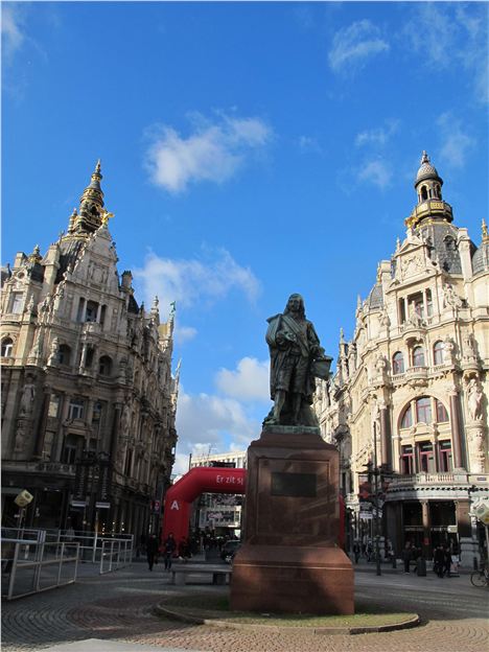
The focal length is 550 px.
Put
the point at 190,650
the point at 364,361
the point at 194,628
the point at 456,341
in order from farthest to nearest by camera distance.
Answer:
the point at 364,361 → the point at 456,341 → the point at 194,628 → the point at 190,650

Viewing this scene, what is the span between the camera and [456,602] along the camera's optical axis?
1546cm

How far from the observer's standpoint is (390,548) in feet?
144

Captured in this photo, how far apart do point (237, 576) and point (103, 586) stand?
8005mm

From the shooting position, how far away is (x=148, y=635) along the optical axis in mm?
8469

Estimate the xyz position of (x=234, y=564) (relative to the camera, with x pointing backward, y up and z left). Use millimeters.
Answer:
(-10281, -4435, 184)

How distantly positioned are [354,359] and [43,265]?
35.9 meters

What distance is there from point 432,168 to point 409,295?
1892 centimetres

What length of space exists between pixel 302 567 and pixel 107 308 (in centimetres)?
4393

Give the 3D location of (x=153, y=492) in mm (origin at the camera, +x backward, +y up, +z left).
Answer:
(-64125, -19308, 10592)

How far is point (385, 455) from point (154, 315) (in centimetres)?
3336

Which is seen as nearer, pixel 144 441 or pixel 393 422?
pixel 393 422

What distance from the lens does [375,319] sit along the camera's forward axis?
54.1 meters

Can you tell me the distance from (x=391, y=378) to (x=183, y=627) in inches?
1666

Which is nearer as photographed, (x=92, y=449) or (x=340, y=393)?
(x=92, y=449)

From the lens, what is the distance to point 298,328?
13523 millimetres

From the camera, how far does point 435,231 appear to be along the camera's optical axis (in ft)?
183

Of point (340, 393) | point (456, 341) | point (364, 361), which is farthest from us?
point (340, 393)

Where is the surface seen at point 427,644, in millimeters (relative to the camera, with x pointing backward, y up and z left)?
(-8461, -4864, -2803)

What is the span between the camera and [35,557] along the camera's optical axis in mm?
13922

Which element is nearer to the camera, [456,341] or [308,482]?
[308,482]

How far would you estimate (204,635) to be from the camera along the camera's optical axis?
27.9 ft

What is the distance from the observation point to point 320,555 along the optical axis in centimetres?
1039
